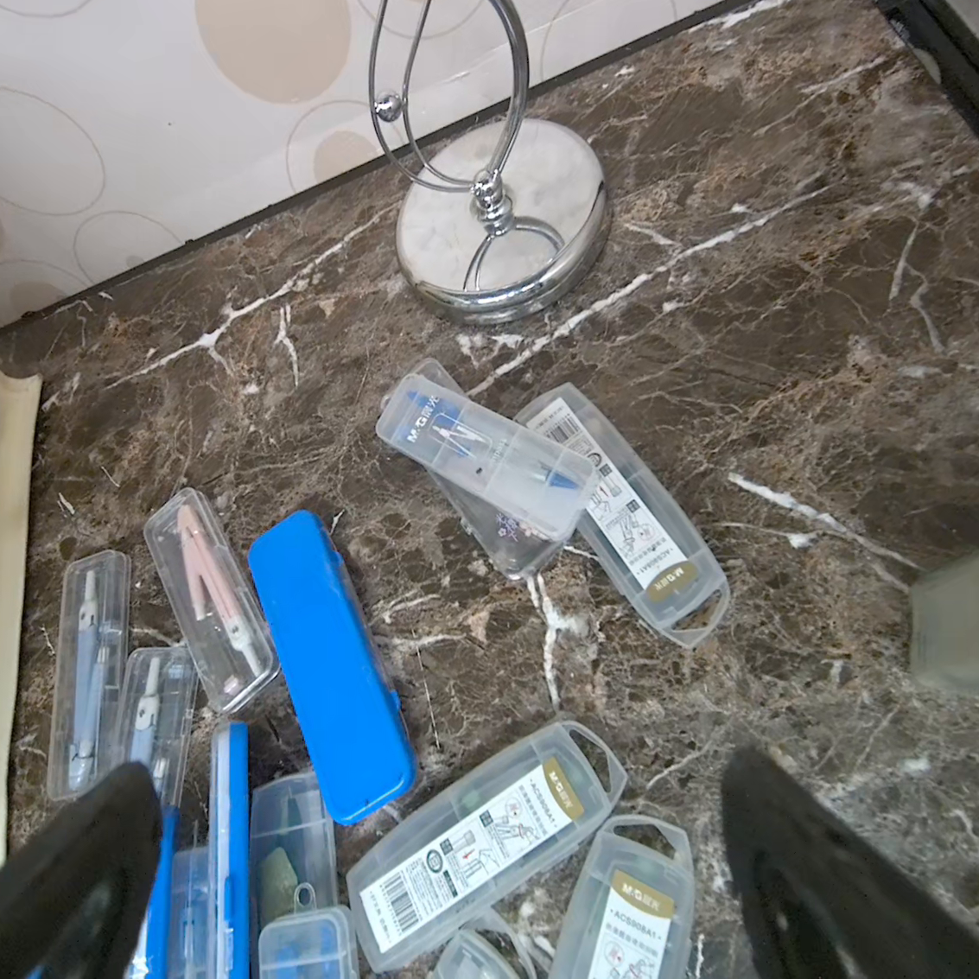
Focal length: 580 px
Operator: Check this for me: is the translucent labelled case @ x=206, y=584 wider than 42mm? Answer yes or no.
Robot: Yes
Operator: Should the translucent labelled case @ x=206, y=584 be moved right or left so that it lands in the horizontal middle of the photo?
Robot: Right
